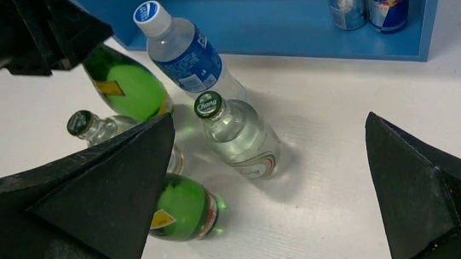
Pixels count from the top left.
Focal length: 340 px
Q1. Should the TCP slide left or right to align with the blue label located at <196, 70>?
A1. Looks like left.

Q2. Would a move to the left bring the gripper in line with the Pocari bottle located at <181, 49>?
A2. Yes

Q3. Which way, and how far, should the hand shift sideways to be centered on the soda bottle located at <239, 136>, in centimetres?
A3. It comes to 3.4 cm left.

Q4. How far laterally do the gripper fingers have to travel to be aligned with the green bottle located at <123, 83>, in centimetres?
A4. Best guess: 17.3 cm left.

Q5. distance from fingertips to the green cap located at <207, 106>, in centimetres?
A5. Close to 15.8 cm.

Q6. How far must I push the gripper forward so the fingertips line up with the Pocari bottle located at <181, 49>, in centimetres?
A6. Around 16.5 cm to go.

